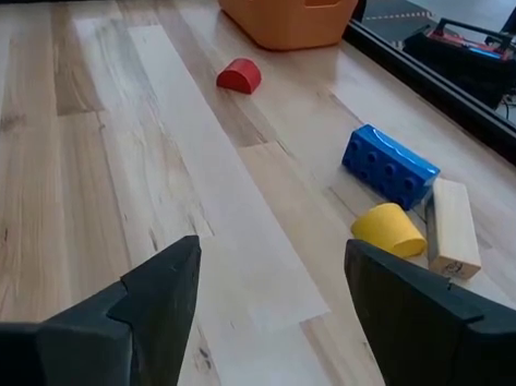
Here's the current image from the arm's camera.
For horizontal centring in the image, the yellow block at (385, 228) has to move to the left.
In camera directions, the blue block at (400, 175) must be moved to the yellow block at (385, 228) by 2.1 centimetres left, 3.4 centimetres down and 2.6 centimetres back.
